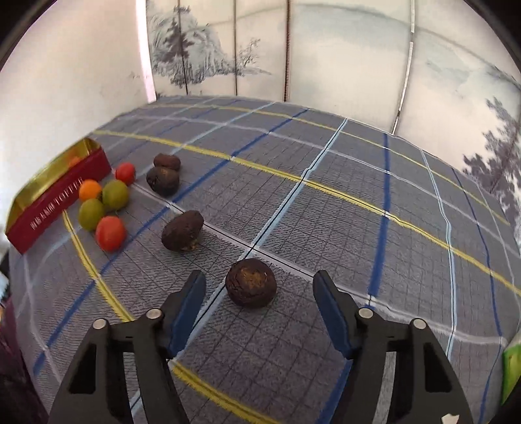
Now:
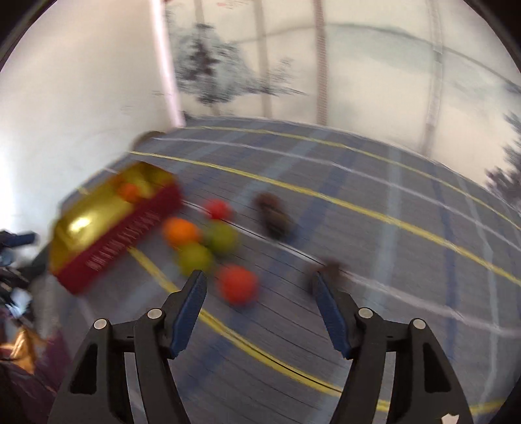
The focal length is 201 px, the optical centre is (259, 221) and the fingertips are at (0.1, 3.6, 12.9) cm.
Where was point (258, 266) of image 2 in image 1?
[136, 218]
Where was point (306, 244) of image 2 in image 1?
[188, 200]
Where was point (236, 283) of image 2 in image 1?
[103, 229]
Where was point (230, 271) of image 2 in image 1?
[104, 221]
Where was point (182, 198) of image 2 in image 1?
[107, 166]
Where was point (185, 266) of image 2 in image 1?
[83, 221]
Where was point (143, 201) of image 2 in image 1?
[75, 169]
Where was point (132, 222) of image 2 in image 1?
[65, 188]
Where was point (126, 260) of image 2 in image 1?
[59, 220]
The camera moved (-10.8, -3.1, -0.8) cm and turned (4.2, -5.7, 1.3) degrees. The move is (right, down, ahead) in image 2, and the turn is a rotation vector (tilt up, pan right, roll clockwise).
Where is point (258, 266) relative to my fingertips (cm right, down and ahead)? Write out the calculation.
Match in image 1: (136, 218)
Lens distortion: too large to triangulate
Estimated depth ≈ 20.6 cm
Right of the camera = (x - centre x) · depth / focal length = (258 - 259) · 20.6 / 201 = -0.1 cm
Down from the camera = (y - centre y) · depth / focal length = (266 - 221) · 20.6 / 201 = 4.6 cm
From the fingertips = (right, down, depth) - fingertips = (-0.1, 4.6, 20.6) - (0.1, 3.6, 12.9) = (-0.2, 1.0, 7.7) cm
If I closed now, would that point be between the fingertips? no
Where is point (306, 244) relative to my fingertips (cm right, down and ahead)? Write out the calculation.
Match in image 1: (188, 200)
Lens distortion: small
Corrected for the turn = (188, 200) rotated by (-4.2, 5.7, -1.3) degrees = (210, 217)
Disparity in x = 210 - 306 = -96 px
Pixels from centre = 210 - 259 = -49 px
Depth = (focal length · move right - pixels from centre · move ahead) / disparity = (201 · (-10.8) - (-49) · (-0.8)) / (-96) = (-2170.8 - 39.2) / (-96) = -2210 / (-96) = 23.0 cm
Right of the camera = (x - centre x) · depth / focal length = (306 - 259) · 23.0 / 201 = 5.4 cm
Down from the camera = (y - centre y) · depth / focal length = (244 - 221) · 23.0 / 201 = 2.6 cm
From the fingertips = (right, down, depth) - fingertips = (5.4, 2.6, 23.0) - (0.1, 3.6, 12.9) = (5.3, -1.0, 10.1) cm
If I closed now, would that point be between the fingertips? no
